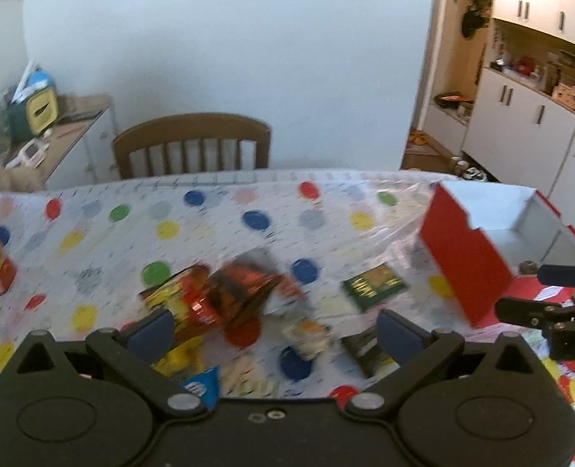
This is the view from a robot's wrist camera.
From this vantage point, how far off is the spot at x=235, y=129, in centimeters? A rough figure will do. ~81 cm.
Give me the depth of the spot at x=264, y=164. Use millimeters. ~872 mm.
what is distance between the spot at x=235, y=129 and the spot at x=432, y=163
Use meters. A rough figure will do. ~2.21 m.
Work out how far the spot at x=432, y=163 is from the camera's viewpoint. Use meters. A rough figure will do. ~2.48 m.
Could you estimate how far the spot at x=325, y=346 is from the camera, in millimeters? ~298 mm.
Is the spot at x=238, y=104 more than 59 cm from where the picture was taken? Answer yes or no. Yes.
